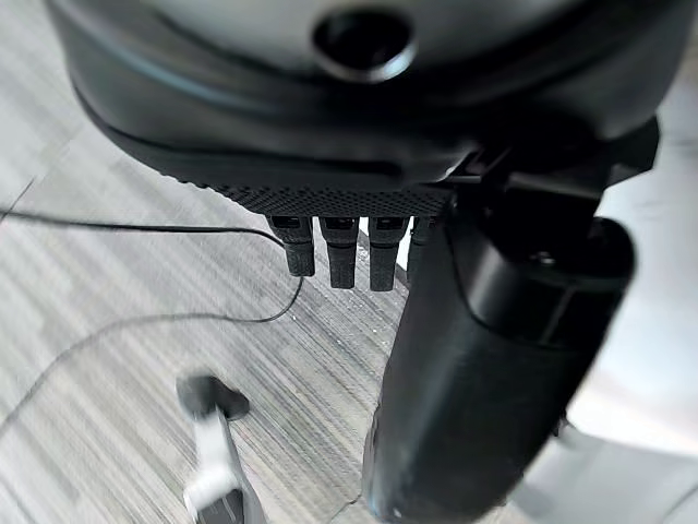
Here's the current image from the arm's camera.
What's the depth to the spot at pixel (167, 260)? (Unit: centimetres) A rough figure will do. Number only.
72
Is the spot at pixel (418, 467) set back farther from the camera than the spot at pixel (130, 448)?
No.
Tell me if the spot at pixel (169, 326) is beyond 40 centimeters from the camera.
Yes.
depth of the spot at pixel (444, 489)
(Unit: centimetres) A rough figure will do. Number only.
7
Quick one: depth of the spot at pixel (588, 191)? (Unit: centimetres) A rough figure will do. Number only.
5
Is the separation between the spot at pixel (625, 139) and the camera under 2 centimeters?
No.
